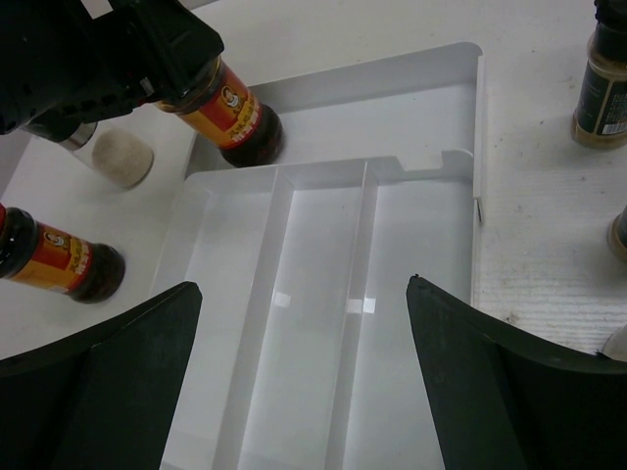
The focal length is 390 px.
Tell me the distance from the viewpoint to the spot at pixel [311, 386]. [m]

0.283 m

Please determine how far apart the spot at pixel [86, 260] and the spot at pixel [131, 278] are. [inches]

1.9 in

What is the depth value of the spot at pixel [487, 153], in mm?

295 mm

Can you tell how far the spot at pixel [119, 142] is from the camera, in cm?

43.3 cm

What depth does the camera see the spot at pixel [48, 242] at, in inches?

13.5 in

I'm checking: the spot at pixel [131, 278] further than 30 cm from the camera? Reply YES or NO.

YES

